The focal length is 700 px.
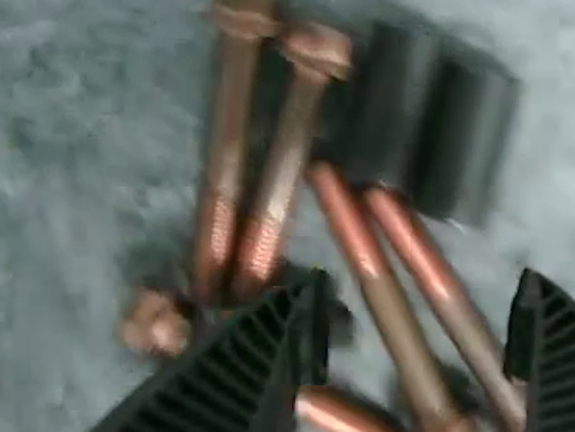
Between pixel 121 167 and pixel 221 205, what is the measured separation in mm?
28

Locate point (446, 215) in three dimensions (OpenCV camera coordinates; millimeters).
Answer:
(35, 0, 152)

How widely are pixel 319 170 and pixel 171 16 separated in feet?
0.17

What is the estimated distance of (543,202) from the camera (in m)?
0.16

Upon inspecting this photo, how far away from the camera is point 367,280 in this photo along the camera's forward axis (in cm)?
15.9

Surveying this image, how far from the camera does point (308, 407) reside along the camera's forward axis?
16.7cm

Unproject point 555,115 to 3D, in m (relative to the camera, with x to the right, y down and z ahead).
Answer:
(0.061, -0.023, 0.154)

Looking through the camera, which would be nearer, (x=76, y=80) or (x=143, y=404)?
(x=143, y=404)

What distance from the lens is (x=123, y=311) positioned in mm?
179

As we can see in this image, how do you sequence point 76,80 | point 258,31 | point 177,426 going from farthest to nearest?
point 76,80 > point 258,31 > point 177,426

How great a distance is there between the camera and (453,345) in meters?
0.16

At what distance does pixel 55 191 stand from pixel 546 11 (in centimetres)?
12.4

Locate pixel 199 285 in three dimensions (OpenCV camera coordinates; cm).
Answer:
(-2.0, 1.6, 16.7)

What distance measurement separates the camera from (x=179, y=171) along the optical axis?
0.17 metres

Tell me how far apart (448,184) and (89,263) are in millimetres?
89

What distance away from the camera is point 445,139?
5.92 inches

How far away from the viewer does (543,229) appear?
15.8cm

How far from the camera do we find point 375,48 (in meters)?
0.15

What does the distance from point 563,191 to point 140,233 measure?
10.1cm

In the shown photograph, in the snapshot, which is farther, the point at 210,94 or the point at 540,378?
the point at 210,94

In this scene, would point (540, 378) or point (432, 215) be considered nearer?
point (540, 378)

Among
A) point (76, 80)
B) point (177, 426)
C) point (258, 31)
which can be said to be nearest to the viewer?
point (177, 426)

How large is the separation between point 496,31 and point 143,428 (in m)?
0.11
